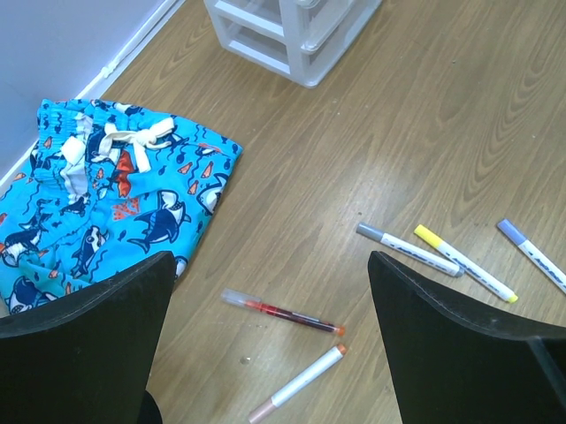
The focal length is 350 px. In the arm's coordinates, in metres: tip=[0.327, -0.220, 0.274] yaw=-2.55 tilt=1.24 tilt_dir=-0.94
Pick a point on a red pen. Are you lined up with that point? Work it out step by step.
Red pen: pixel (231, 296)
Going straight down, the gripper lands at: (310, 313)
Error right in the picture ≈ -0.089 m
Error up in the picture ≈ 0.020 m
Picture right, in the arm's axes = (cos(yaw), sin(yaw)) = (cos(-2.55), sin(-2.55)) = (-0.830, -0.558)
Picture up, in the arm's axes = (-sin(yaw), cos(yaw)) = (0.558, -0.830)
Move = error right · picture right + error up · picture up = -0.089 · (-0.830, -0.558) + 0.020 · (0.558, -0.830) = (0.085, 0.033) m
New position = tip + move = (0.327, -0.220) + (0.085, 0.033) = (0.412, -0.187) m
Length of the move = √(0.085² + 0.033²) = 0.091 m
Lined up (within 0.02 m)? 0.091 ≥ 0.02, so no
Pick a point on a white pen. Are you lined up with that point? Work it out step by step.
White pen: pixel (366, 230)
Going straight down, the gripper lands at: (310, 313)
Error right in the picture ≈ 0.068 m
Error up in the picture ≈ 0.090 m
Picture right, in the arm's axes = (cos(yaw), sin(yaw)) = (cos(-2.55), sin(-2.55)) = (-0.830, -0.558)
Picture up, in the arm's axes = (-sin(yaw), cos(yaw)) = (0.558, -0.830)
Move = error right · picture right + error up · picture up = 0.068 · (-0.830, -0.558) + 0.090 · (0.558, -0.830) = (-0.006, -0.113) m
New position = tip + move = (0.327, -0.220) + (-0.006, -0.113) = (0.321, -0.333) m
Length of the move = √((-0.006)² + (-0.113)²) = 0.113 m
Lined up (within 0.02 m)? 0.113 ≥ 0.02, so no
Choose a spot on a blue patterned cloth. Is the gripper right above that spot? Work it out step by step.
Blue patterned cloth: pixel (120, 183)
Going straight down, the gripper lands at: (310, 313)
Error right in the picture ≈ -0.227 m
Error up in the picture ≈ 0.156 m
Picture right, in the arm's axes = (cos(yaw), sin(yaw)) = (cos(-2.55), sin(-2.55)) = (-0.830, -0.558)
Picture up, in the arm's axes = (-sin(yaw), cos(yaw)) = (0.558, -0.830)
Move = error right · picture right + error up · picture up = -0.227 · (-0.830, -0.558) + 0.156 · (0.558, -0.830) = (0.275, -0.003) m
New position = tip + move = (0.327, -0.220) + (0.275, -0.003) = (0.602, -0.223) m
Length of the move = √(0.275² + (-0.003)²) = 0.275 m
Lined up (within 0.02 m)? 0.275 ≥ 0.02, so no
